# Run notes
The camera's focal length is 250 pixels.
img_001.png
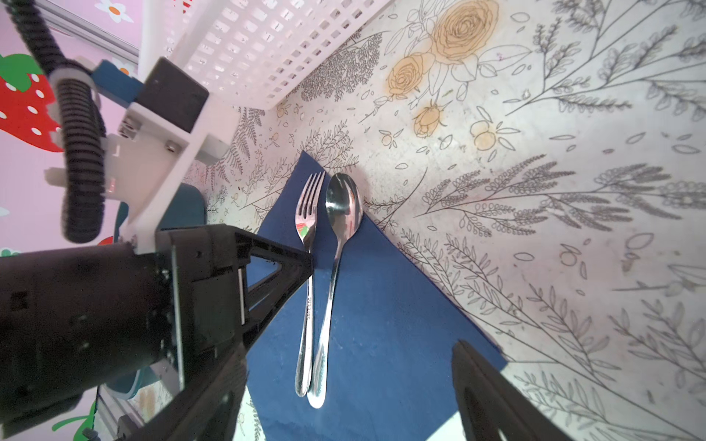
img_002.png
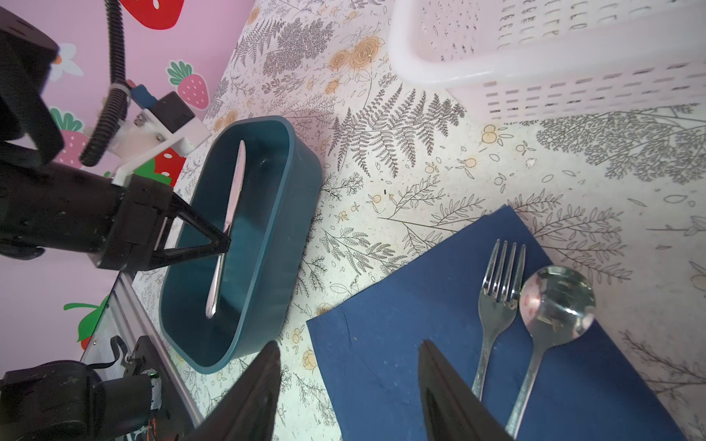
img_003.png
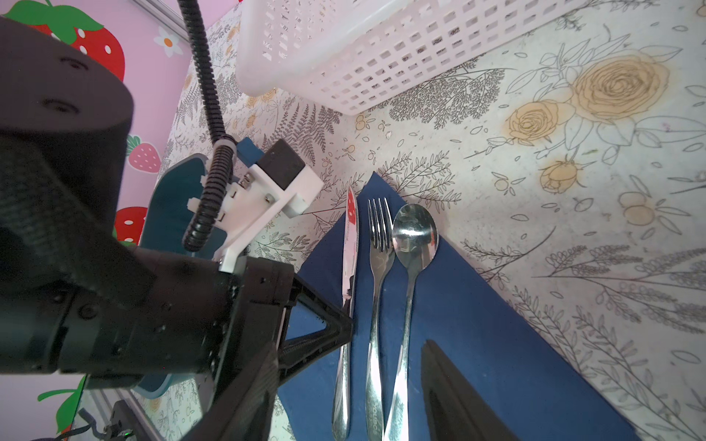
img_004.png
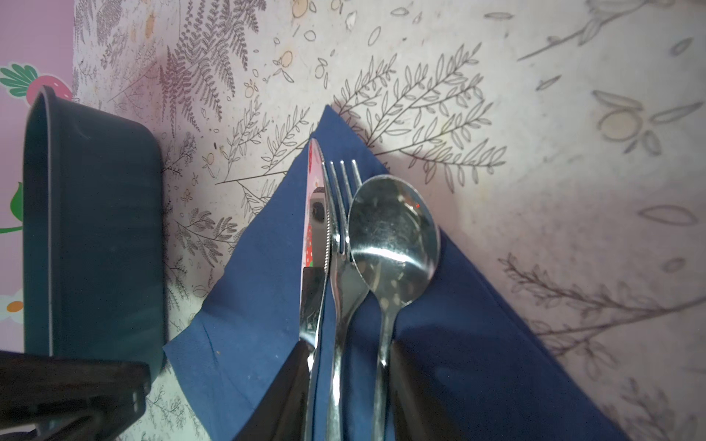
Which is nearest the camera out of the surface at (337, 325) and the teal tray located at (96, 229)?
The surface at (337, 325)
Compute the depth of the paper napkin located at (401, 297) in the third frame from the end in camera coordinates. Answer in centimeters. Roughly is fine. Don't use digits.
Twenty-one centimetres
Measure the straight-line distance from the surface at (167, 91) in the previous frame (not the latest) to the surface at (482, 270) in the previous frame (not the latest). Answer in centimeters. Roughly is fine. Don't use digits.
Seventy-nine centimetres
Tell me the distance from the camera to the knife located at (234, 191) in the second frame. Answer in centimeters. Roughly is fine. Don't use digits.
Twenty-eight centimetres
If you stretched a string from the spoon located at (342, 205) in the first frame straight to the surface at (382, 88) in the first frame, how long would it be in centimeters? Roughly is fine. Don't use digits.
Nine centimetres
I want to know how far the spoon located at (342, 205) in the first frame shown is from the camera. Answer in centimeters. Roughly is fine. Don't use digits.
Eighteen centimetres
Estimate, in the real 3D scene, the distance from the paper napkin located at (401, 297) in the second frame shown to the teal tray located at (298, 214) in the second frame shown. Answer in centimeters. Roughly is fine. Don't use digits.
Twelve centimetres
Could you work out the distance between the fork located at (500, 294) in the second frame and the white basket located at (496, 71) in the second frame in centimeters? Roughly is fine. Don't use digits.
Thirteen centimetres
